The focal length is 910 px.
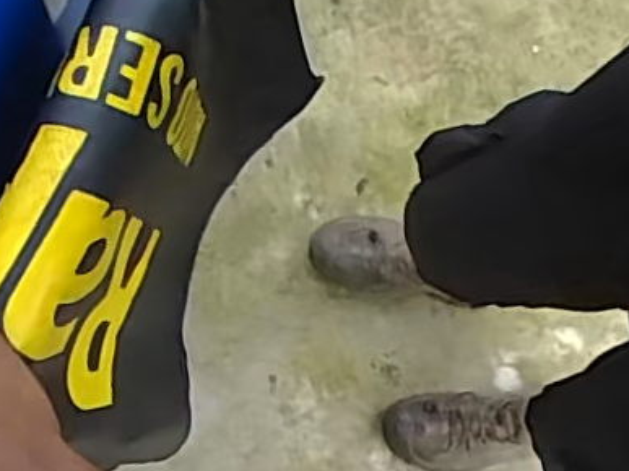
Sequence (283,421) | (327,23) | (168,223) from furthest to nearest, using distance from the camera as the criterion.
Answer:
(327,23) → (283,421) → (168,223)

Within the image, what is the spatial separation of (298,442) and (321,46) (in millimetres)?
618

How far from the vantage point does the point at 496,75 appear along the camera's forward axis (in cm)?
150.9

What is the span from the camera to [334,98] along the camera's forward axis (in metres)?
1.460

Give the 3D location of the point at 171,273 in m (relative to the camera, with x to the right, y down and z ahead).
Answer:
(-0.115, 0.031, 0.724)

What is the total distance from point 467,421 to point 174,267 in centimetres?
78.1

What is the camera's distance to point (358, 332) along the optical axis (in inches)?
54.60

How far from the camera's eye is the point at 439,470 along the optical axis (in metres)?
1.369

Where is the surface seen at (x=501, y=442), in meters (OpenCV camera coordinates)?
(0.270, 0.303, 1.384)

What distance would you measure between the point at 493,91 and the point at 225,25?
1.038 m

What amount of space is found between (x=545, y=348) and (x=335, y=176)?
399mm

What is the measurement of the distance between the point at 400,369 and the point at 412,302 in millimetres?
101

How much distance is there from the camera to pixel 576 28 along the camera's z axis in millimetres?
1535

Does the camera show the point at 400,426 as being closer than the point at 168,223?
No

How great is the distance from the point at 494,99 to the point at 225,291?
53.3 centimetres

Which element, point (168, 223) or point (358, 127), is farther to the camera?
point (358, 127)

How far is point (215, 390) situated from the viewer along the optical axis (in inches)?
52.38

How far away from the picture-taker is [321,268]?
1392 millimetres

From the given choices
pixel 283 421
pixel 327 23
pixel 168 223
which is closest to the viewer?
pixel 168 223

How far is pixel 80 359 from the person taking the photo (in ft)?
1.682

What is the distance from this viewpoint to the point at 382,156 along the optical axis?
1.449m

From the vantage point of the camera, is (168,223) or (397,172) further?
(397,172)

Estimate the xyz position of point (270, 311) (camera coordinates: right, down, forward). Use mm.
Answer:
(-66, 113, 1363)
